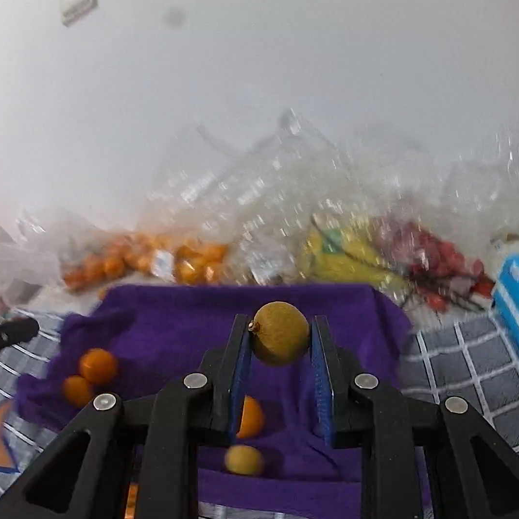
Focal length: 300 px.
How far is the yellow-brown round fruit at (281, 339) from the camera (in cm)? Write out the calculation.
True size: about 2.5 cm
Endpoints: (272, 302), (287, 364)
Apparent size = sqrt((287 - 272)^2 + (364 - 302)^2) = 64 px
Distance from the camera = focal length * true size / apparent size = 300 * 2.5 / 64 = 11.7 cm
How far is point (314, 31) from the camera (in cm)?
32.0
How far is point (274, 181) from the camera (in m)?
0.372
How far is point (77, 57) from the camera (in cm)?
35.4
